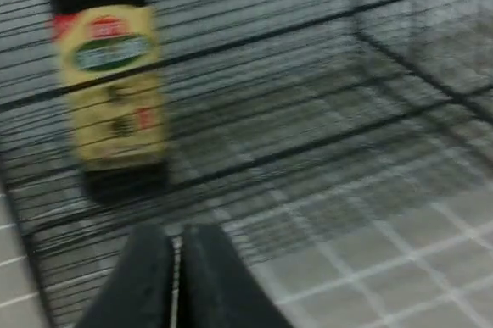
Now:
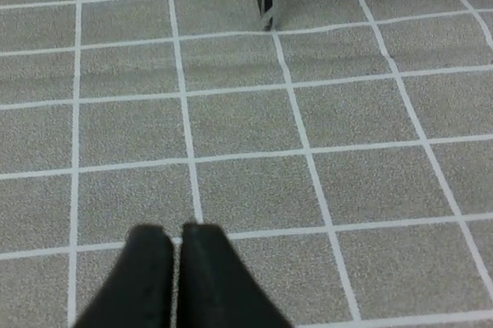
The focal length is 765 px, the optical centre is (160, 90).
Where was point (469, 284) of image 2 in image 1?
out of view
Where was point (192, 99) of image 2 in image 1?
out of view
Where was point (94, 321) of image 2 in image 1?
on the gripper
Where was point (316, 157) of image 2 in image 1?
out of view
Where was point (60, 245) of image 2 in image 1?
out of view
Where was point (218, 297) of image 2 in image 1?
on the gripper
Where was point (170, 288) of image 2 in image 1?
on the gripper
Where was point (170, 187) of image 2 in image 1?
out of view
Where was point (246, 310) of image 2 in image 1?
on the gripper
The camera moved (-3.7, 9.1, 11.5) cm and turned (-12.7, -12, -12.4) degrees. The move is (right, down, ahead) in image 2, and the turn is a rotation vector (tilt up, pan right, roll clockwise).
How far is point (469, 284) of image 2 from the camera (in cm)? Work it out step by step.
Match in image 1: out of view, so can't triangulate
Depth by eye ~ 26.7 cm
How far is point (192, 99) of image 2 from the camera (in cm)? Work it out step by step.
Match in image 1: out of view, so can't triangulate
Depth by eye ~ 34.0 cm
